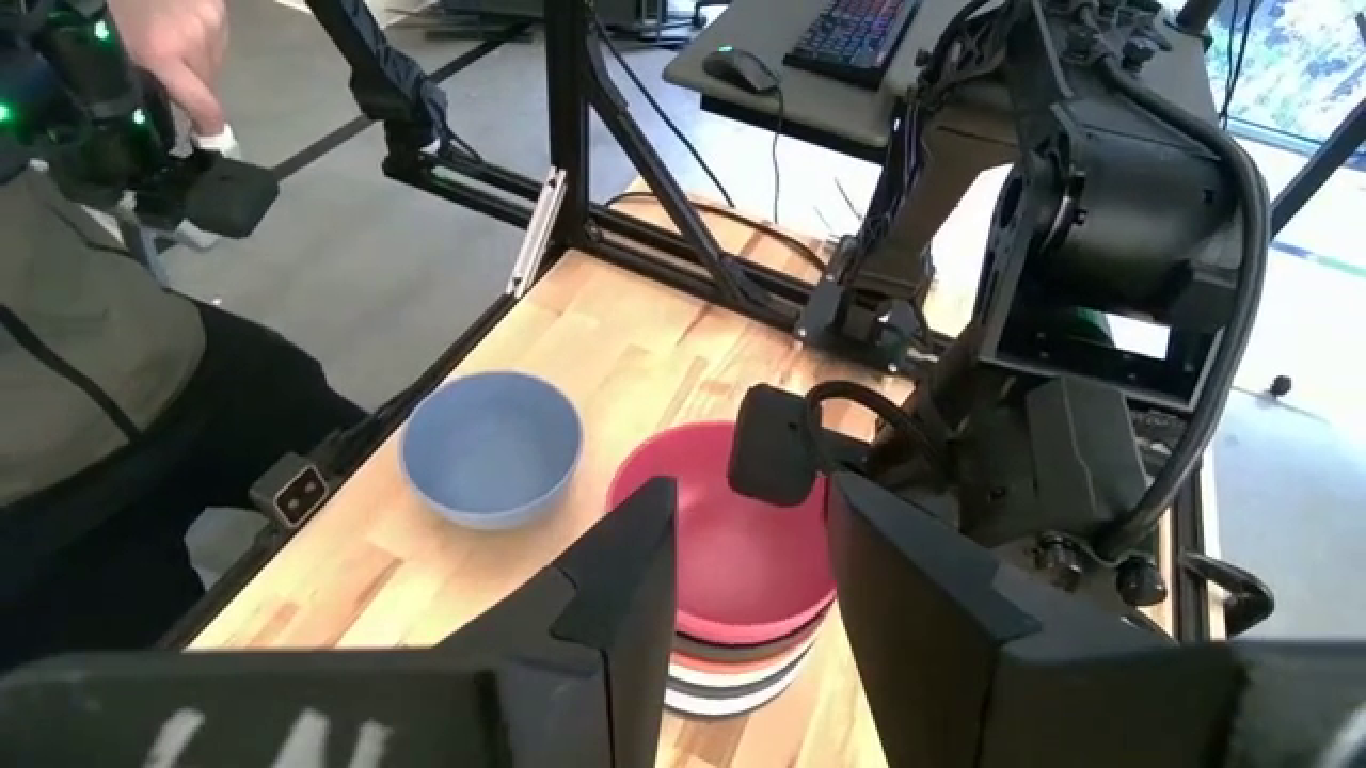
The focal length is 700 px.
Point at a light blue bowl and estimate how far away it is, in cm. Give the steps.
Pixel: (491, 444)
Endpoints: (410, 417), (569, 477)
Size in the image = √((569 - 410)² + (477 - 417)²) = 170 px
Physical size ≈ 14.7 cm
Depth = focal length × physical size / size in the image = 700 × 14.7 / 170 = 60.5 cm
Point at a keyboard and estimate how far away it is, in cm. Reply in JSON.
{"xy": [850, 39], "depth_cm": 113.3}
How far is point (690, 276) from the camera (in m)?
0.837
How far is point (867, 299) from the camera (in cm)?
72.9
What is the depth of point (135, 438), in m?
0.807
